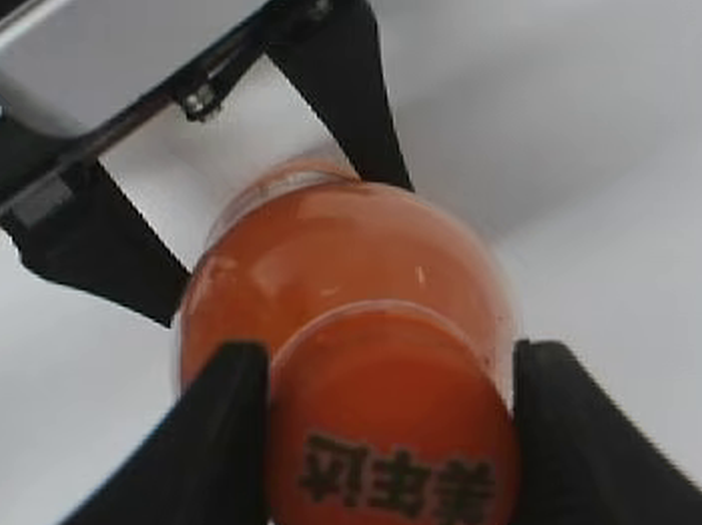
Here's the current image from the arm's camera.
How far off is the cap at pixel (394, 477) from the hand's fingertips? [cm] Return JSON.
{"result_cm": 1.8}
